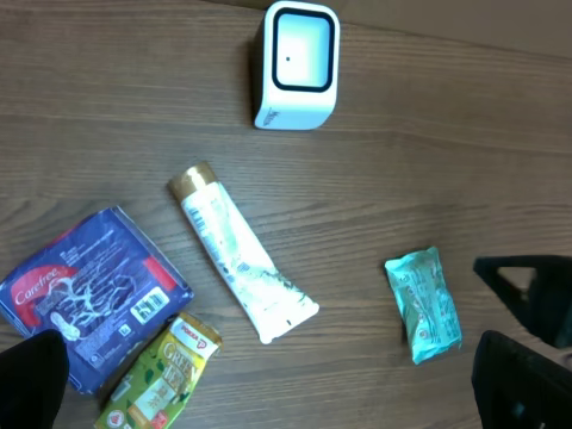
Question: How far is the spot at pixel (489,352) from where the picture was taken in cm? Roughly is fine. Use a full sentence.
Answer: The depth of the spot at pixel (489,352) is 9 centimeters.

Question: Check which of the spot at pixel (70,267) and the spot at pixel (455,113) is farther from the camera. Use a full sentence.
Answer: Depth comparison of the spot at pixel (70,267) and the spot at pixel (455,113): the farther is the spot at pixel (455,113).

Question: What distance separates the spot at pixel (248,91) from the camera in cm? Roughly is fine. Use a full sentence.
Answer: The camera is separated from the spot at pixel (248,91) by 48 centimeters.

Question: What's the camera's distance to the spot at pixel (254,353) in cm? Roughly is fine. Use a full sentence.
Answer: By my estimate, the spot at pixel (254,353) is 44 centimeters from the camera.

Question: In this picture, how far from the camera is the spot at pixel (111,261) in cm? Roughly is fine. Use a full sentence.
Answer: From where the picture was taken, the spot at pixel (111,261) is about 35 centimeters away.

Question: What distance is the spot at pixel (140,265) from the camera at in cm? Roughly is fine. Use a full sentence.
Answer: The range from the camera to the spot at pixel (140,265) is 36 centimeters.

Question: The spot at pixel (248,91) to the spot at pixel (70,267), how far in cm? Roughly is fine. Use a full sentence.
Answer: The Euclidean distance from the spot at pixel (248,91) to the spot at pixel (70,267) measures 29 centimeters.

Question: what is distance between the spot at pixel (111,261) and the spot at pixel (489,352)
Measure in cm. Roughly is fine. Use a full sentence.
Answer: The vector from the spot at pixel (111,261) to the spot at pixel (489,352) has a length of 33 centimeters.

